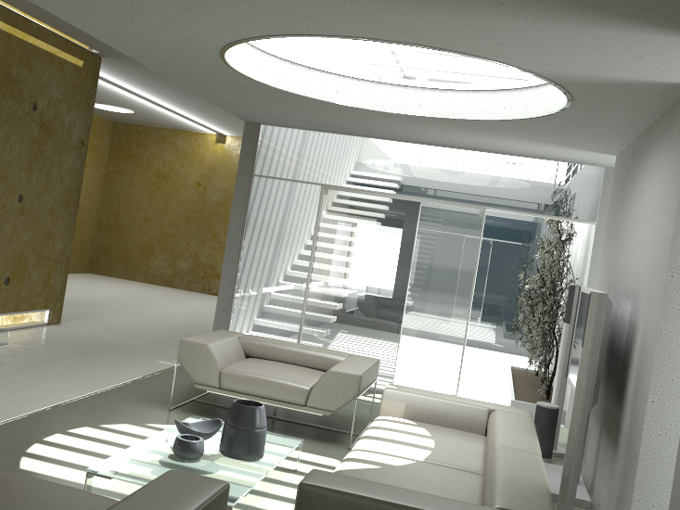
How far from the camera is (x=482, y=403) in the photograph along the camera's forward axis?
575 centimetres

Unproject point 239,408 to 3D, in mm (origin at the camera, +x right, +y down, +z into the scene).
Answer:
(-583, 889, 4778)

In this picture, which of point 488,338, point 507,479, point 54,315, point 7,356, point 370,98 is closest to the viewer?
point 507,479

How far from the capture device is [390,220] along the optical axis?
29.2 feet

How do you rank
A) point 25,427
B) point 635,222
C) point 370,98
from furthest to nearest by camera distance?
point 370,98
point 635,222
point 25,427

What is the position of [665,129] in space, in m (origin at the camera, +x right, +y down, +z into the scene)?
(2.08, -0.81, 5.36)

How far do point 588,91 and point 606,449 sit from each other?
245 cm

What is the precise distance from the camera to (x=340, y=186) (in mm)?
8985

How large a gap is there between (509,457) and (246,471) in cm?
142

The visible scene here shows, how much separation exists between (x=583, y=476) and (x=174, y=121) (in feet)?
36.7

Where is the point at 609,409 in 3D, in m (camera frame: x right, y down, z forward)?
(1.89, 1.08, 5.91)

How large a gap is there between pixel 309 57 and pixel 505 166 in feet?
9.68

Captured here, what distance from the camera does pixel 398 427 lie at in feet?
17.2

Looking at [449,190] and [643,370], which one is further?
[449,190]

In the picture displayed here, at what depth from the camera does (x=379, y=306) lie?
8.91m

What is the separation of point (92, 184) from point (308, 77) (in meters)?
11.1

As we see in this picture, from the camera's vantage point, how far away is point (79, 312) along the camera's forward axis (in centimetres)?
1111

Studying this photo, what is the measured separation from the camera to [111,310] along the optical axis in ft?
39.2

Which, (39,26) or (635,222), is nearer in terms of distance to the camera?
(635,222)

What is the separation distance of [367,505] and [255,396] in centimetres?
321

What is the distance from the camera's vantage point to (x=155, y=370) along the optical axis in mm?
8002

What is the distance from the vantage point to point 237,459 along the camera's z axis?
187 inches
